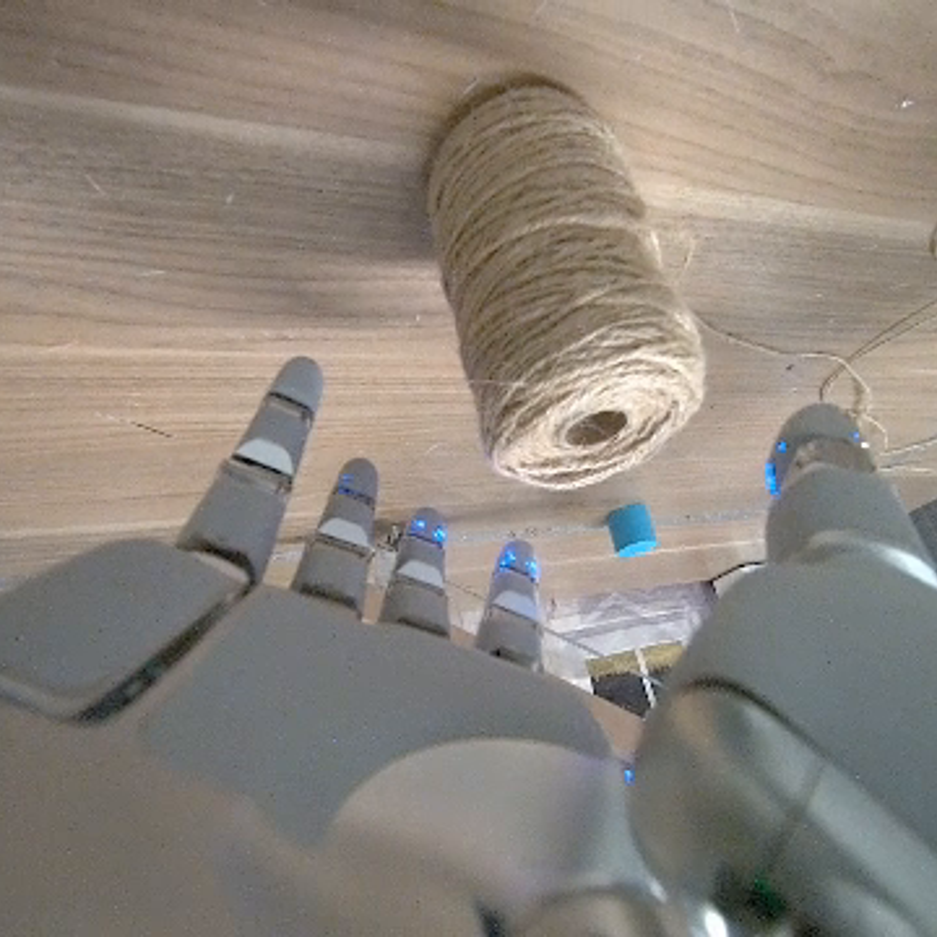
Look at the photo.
the spool near [566, 274], width
The spool near [566, 274] is approximately 63 millimetres in width.
For this image, determine the depth of the spool near [566, 274].
In camera coordinates, the spool near [566, 274] has a depth of 158 millimetres.
